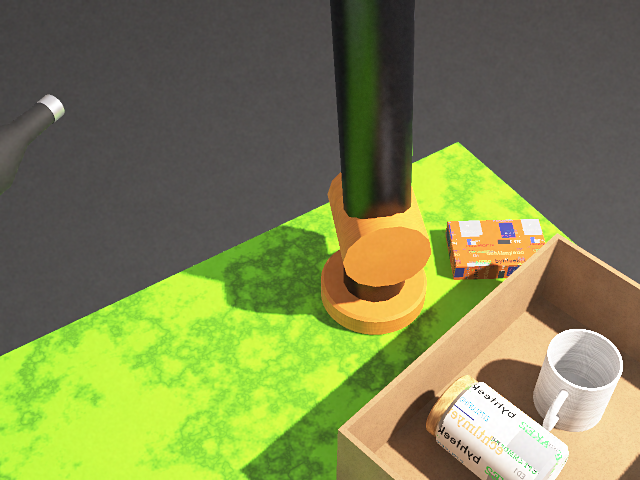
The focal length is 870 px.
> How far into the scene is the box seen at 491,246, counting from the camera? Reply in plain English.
It's about 121.1 centimeters away.
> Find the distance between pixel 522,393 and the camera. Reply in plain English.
The depth is 108.2 centimeters.
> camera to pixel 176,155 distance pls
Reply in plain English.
248.4 centimeters.
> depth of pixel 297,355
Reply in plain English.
About 112.4 centimeters.
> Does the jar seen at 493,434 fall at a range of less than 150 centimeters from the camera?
Yes
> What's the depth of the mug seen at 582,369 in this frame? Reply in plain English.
Close to 108.3 centimeters.
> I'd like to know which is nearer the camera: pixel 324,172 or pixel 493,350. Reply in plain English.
Looks like pixel 493,350.
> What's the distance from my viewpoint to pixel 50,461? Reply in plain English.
It's roughly 102.2 centimeters from the lens.
